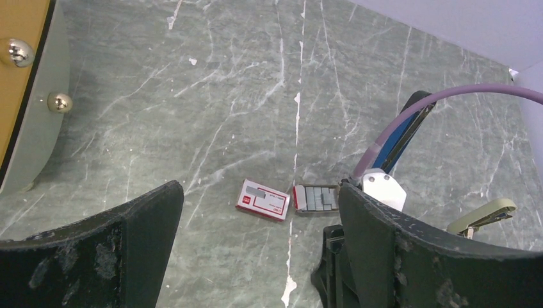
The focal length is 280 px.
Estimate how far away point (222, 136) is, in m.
0.40
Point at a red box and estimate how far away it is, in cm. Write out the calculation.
Pixel: (262, 200)
Edge pixels: (240, 192), (288, 208)
Size in pixels = √((288 - 240)² + (208 - 192)²) = 51 px
Physical size ≈ 6.9 cm
Distance from the camera = focal length × physical size / size in pixels = 280 × 6.9 / 51 = 37.9 cm
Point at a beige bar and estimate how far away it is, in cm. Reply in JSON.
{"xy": [481, 215], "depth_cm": 41.4}
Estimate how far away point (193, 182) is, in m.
0.37
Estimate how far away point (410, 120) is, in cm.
38.6
